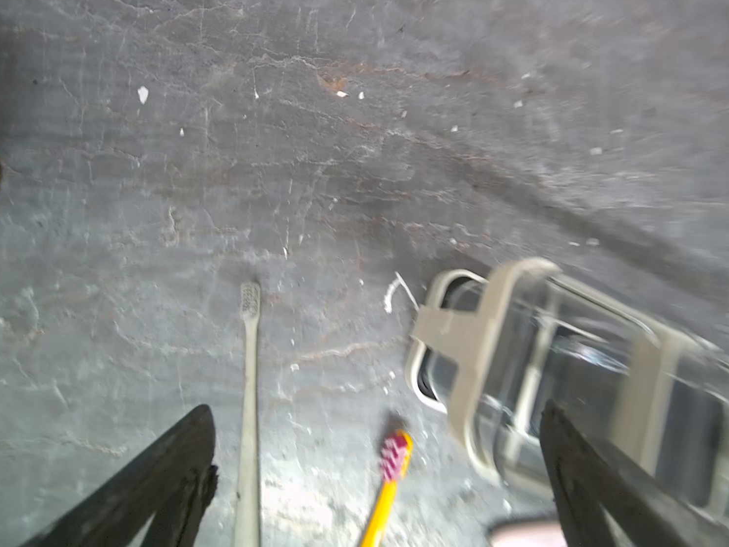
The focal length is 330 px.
Input: What translation, sideways and vertical only, points the jaws at the toothbrush at pixel [397, 445]?
(1) right by 11 mm, down by 109 mm (2) right by 11 mm, up by 109 mm
Output: (1) right by 11 mm, down by 109 mm
Input: How far does the hand need to go straight ahead to be even with the toothbrush at pixel [397, 445]?
(1) 146 mm (2) 65 mm (3) 98 mm
Output: (2) 65 mm
